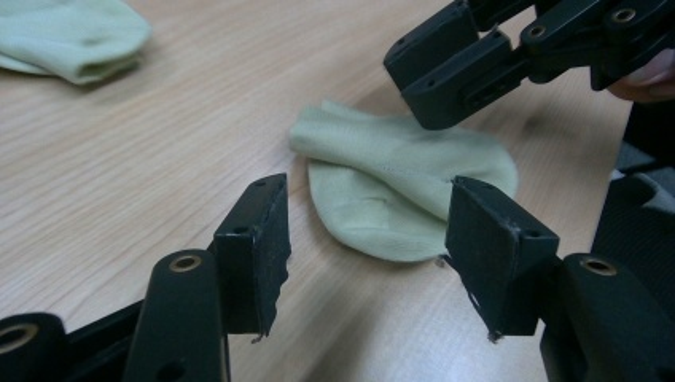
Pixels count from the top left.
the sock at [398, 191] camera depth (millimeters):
145
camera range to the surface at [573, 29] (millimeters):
111
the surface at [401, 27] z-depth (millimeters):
255
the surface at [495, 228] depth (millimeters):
71
